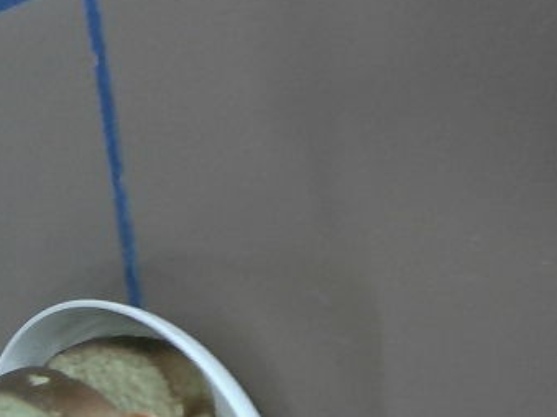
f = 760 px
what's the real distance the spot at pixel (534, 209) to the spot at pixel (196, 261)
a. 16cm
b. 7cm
a. 16cm

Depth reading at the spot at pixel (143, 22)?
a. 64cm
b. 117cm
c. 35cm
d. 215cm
c. 35cm

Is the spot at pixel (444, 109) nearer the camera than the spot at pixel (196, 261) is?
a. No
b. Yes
b. Yes

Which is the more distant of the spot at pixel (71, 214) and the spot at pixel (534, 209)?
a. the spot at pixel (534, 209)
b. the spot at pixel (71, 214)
b. the spot at pixel (71, 214)

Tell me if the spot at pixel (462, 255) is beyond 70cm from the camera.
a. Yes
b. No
b. No

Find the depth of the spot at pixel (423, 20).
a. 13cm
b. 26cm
b. 26cm

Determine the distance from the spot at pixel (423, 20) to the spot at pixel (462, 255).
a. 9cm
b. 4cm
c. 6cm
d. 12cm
a. 9cm

